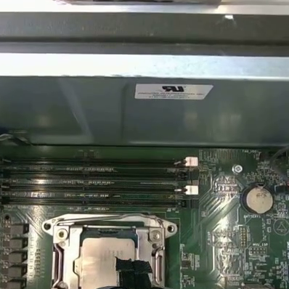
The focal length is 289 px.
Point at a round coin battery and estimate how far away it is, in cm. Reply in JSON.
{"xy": [258, 198], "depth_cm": 21.7}
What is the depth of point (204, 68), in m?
0.079
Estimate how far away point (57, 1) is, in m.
0.081
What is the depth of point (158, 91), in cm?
11.9
